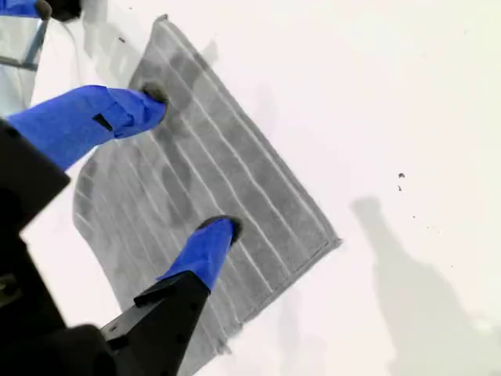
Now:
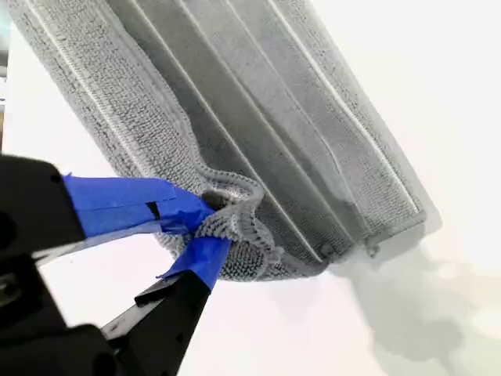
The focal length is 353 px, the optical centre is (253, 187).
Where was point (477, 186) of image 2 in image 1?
[299, 306]
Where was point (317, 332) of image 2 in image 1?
out of view
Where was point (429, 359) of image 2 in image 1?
out of view
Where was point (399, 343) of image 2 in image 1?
out of view
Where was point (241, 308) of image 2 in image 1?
out of view
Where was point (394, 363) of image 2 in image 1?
out of view
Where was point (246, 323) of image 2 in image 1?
out of view
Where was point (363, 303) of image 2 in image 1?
out of view
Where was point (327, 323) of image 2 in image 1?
out of view
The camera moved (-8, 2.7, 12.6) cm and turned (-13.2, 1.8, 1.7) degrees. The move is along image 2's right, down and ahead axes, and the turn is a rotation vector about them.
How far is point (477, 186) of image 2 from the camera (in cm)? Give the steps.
Same point in image 1: (299, 306)
Lens distortion: small
Corrected for the turn = (299, 306) rotated by (13.2, -1.8, -1.7) degrees = (288, 219)
Shift in x = 288 - 477 = -189 px
Pixels from centre = 288 - 253 = 35 px
Depth = (focal length * move right - pixels from centre * move ahead) / shift = (353 * (-8) - 35 * 12.6) / (-189) = (-2824 - 441) / (-189) = -3265 / (-189) = 17.3 cm
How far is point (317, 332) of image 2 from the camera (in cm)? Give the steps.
Same point in image 1: out of view, so can't triangulate
Depth ~ 23.0 cm
